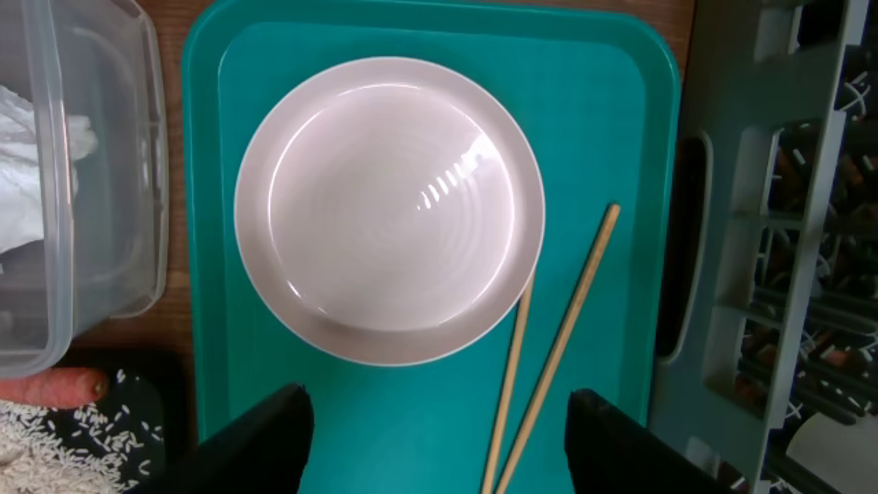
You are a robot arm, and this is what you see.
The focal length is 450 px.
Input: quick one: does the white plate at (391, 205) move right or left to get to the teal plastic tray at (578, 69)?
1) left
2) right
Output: 2)
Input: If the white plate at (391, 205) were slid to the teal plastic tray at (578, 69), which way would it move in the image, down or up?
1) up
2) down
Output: 1)
